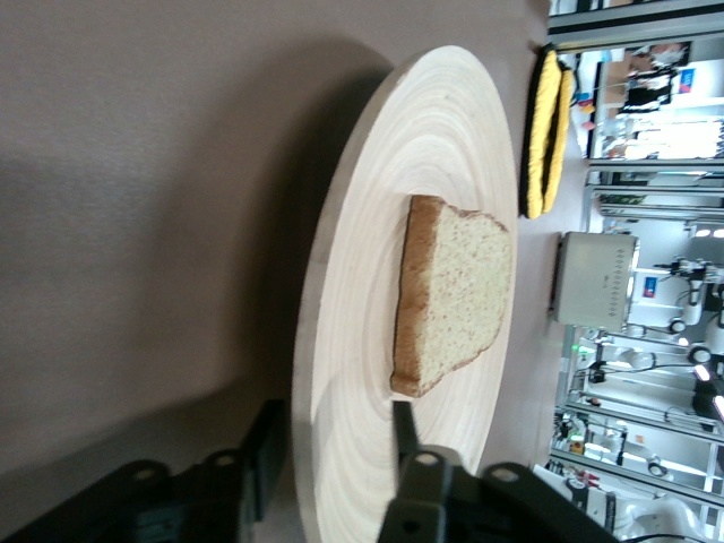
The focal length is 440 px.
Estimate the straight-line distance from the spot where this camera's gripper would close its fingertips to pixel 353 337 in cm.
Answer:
5.2

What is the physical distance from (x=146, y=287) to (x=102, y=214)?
1.00 inches

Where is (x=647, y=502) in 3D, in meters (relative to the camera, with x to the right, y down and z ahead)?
(0.716, 0.575, 1.104)

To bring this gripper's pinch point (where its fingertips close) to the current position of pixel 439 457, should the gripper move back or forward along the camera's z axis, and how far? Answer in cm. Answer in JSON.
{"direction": "back", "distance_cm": 4.6}

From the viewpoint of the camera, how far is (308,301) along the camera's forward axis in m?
0.144

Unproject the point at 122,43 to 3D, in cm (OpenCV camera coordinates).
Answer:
(-6.6, -6.4, 11.9)

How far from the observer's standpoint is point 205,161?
14.7cm

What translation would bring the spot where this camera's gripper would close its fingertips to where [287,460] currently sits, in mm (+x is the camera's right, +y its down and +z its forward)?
(-26, 24, 40)

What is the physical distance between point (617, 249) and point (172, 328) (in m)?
1.166

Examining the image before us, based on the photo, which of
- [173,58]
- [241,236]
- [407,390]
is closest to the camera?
[173,58]

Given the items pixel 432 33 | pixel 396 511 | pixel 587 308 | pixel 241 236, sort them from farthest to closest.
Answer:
pixel 587 308, pixel 432 33, pixel 241 236, pixel 396 511

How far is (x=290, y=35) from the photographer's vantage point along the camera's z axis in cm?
17.5

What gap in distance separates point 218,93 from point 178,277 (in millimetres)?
64

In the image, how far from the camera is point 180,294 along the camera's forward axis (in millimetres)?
144

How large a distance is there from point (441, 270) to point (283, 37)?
0.146 metres

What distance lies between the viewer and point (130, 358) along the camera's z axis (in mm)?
131

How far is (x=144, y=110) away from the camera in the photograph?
0.126 metres

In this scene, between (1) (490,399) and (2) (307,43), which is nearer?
(2) (307,43)

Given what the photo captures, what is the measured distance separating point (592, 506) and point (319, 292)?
4.109 feet

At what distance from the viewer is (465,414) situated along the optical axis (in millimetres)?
354

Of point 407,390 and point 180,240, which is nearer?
point 180,240

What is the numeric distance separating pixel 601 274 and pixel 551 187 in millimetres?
533

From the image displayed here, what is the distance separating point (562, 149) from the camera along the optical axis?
2.229ft

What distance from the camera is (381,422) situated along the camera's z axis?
24.9 centimetres

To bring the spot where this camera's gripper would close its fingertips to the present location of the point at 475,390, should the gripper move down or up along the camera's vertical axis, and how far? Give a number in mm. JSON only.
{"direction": "down", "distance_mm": 33}

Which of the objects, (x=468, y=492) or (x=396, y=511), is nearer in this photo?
(x=396, y=511)

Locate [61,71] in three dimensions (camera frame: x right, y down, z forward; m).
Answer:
(-0.075, -0.050, 0.107)
